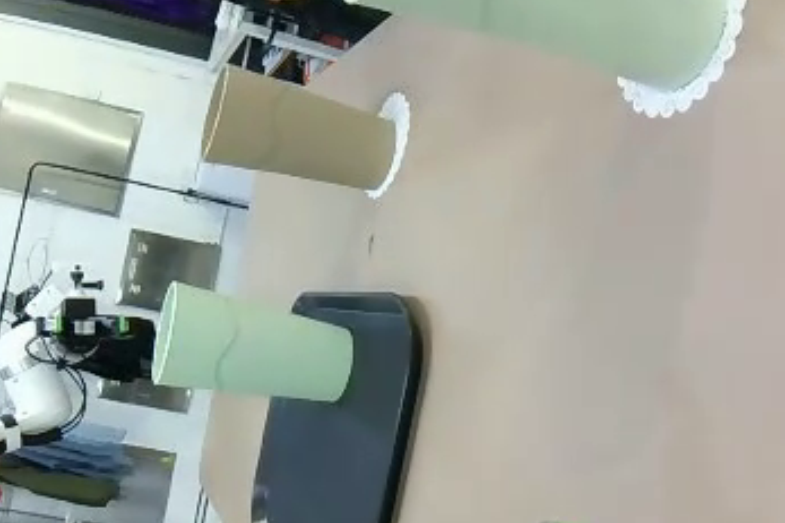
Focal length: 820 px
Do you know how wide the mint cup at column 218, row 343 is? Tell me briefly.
72 millimetres

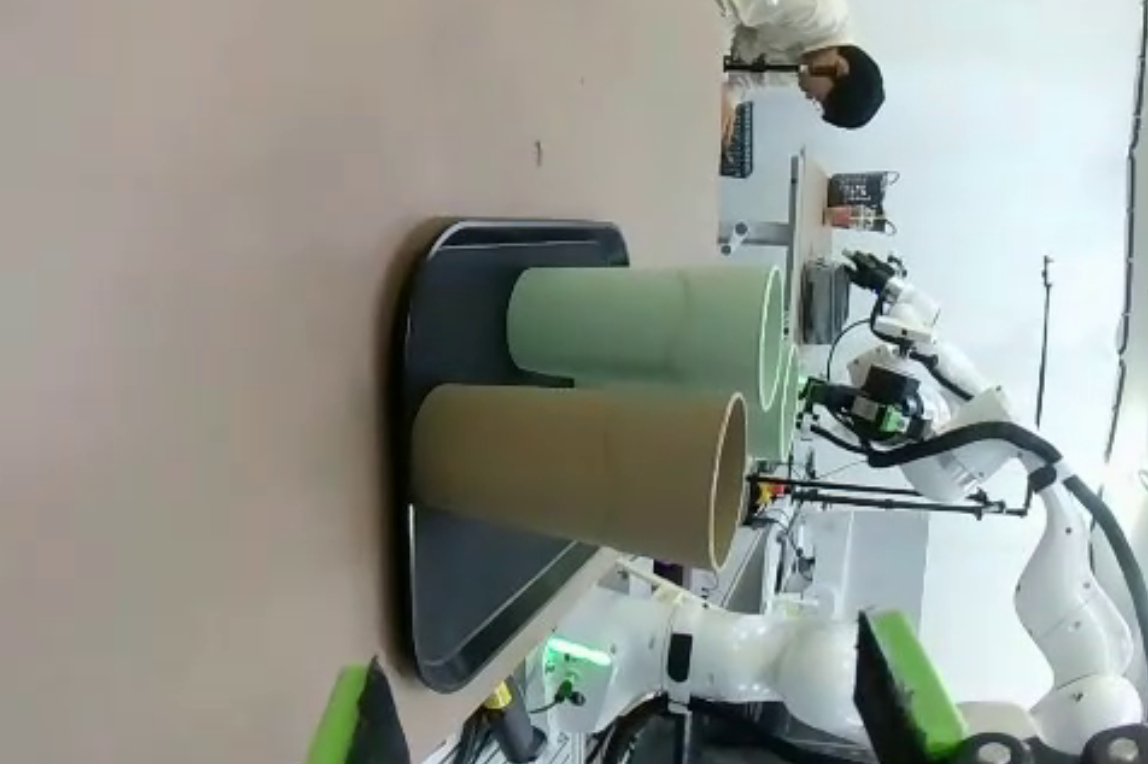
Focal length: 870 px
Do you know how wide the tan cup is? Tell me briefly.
70 millimetres

